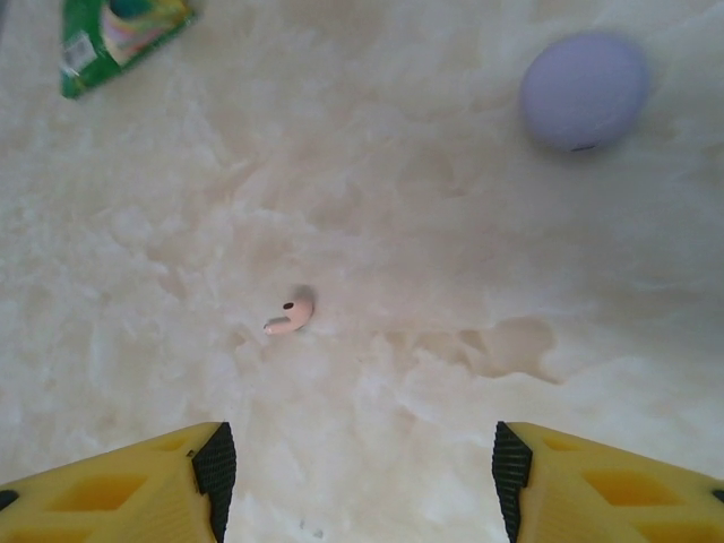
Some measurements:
What distance separates the surface at (513, 321) from the surface at (163, 169)? Answer: 25.1 cm
Tell me the distance between the pink earbud seen at (290, 316) and the surface at (45, 117). Answer: 32.4 cm
Distance of the pink earbud seen at (290, 316) from the lens? Answer: 23.2 cm
I'd like to know the distance between the surface at (556, 526) and the surface at (493, 359). Answer: 13.3 cm
What is the distance between the camera and the surface at (163, 169)? Answer: 30.7 cm
